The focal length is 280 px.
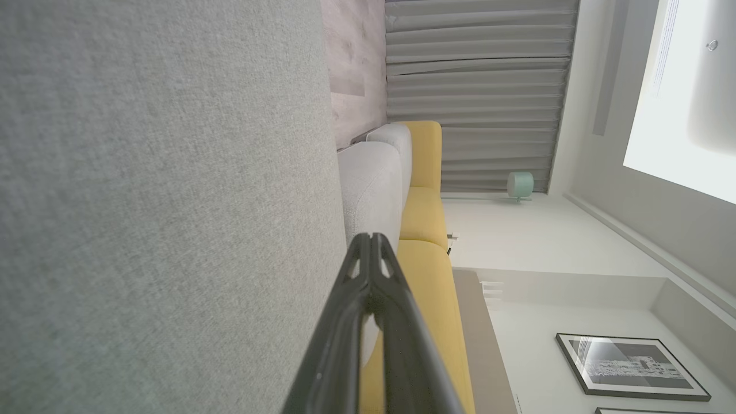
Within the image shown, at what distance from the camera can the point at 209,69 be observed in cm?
13.8

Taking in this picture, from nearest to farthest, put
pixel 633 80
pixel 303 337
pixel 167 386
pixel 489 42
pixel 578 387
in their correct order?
pixel 167 386, pixel 303 337, pixel 578 387, pixel 633 80, pixel 489 42

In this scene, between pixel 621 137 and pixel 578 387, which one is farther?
pixel 621 137

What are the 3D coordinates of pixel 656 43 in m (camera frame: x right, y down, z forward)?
(2.343, -1.425, 2.116)

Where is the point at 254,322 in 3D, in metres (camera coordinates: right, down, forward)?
(-0.072, 0.066, 0.177)

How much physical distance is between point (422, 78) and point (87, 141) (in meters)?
3.609

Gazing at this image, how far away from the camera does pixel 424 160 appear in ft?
9.186

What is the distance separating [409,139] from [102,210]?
2458 millimetres

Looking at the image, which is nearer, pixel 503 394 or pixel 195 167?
pixel 195 167

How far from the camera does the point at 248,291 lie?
0.171 m

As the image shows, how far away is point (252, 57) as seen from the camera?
0.566ft

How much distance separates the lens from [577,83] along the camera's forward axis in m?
2.944

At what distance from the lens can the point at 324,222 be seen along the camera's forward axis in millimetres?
299

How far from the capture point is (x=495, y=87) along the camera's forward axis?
10.305 feet

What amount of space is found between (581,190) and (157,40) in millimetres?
3946

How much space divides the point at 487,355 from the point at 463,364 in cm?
44.7

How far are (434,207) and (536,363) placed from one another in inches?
49.12

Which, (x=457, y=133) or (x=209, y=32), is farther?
(x=457, y=133)

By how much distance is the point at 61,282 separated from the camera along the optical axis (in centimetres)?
8.3

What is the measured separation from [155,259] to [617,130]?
3.602 m

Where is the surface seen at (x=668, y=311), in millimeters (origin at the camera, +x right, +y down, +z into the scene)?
(1963, 603, 1730)

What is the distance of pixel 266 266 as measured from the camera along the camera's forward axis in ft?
0.623

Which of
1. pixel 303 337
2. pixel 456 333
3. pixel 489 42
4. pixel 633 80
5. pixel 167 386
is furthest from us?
pixel 489 42
